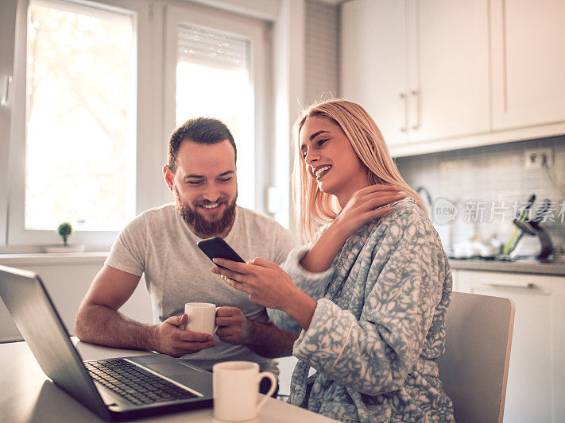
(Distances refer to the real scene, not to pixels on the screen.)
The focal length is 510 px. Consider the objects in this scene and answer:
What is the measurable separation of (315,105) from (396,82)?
6.19 ft

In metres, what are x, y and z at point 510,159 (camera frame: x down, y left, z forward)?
(-0.29, -1.28, 2.83)

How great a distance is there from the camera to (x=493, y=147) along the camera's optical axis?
115 inches

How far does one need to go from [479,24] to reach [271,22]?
1.35 metres

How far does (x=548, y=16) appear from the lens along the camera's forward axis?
7.69ft

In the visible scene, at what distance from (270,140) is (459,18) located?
1.35 meters

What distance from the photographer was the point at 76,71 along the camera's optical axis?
2719 millimetres

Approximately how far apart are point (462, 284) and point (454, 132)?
84cm

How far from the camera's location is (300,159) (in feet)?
4.84

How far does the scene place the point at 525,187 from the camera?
9.02 feet

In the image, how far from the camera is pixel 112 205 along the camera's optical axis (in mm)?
2810

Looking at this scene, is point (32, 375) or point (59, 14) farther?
point (59, 14)

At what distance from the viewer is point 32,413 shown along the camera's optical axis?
740mm

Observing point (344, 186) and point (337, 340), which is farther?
point (344, 186)

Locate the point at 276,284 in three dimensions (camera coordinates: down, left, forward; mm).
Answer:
(137, 12, 953)

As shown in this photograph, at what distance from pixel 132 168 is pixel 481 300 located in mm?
2211

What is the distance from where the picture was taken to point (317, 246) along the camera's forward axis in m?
1.19

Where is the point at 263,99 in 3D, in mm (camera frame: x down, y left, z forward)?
(-735, 125, 3345)

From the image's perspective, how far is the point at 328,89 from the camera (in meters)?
3.47

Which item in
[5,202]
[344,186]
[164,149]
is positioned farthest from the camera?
[164,149]

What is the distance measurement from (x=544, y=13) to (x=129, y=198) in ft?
7.54

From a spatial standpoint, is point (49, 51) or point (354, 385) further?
point (49, 51)

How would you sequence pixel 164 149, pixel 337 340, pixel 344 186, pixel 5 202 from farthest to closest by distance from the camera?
1. pixel 164 149
2. pixel 5 202
3. pixel 344 186
4. pixel 337 340
